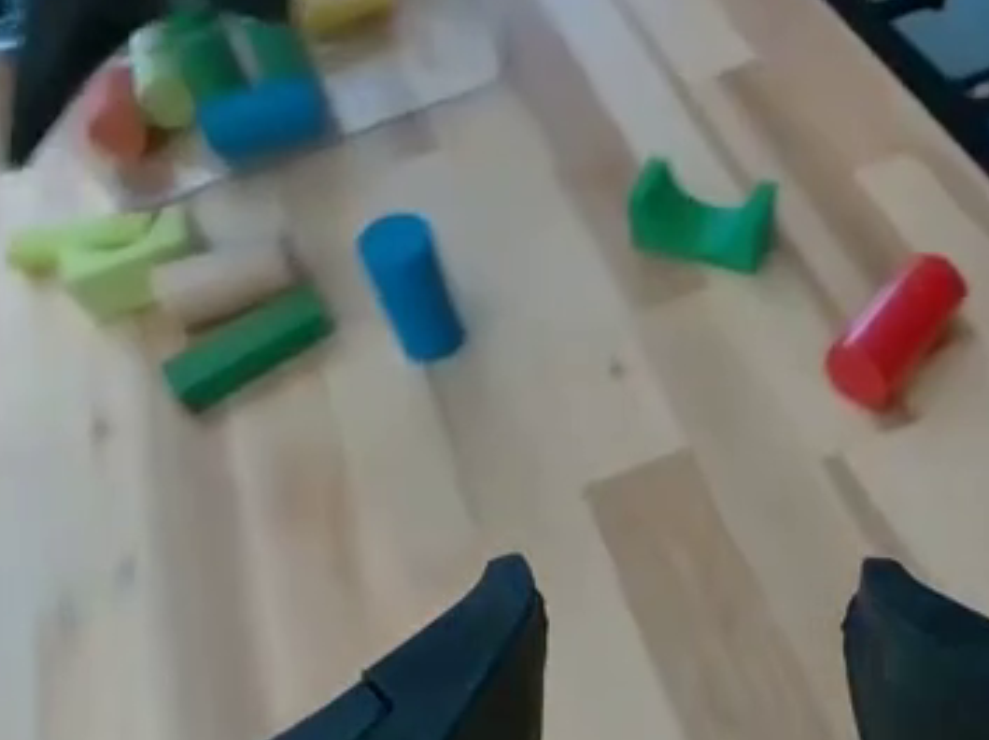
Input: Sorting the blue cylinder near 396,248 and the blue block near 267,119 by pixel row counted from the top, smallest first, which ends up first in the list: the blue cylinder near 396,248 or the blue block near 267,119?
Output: the blue block
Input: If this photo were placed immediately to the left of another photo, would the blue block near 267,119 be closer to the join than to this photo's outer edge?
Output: no
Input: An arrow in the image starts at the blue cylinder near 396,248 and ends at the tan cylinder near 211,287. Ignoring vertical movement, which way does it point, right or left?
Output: left
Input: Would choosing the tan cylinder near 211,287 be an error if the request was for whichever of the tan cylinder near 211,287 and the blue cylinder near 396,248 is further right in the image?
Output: yes
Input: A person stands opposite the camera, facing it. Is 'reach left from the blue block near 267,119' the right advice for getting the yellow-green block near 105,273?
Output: no
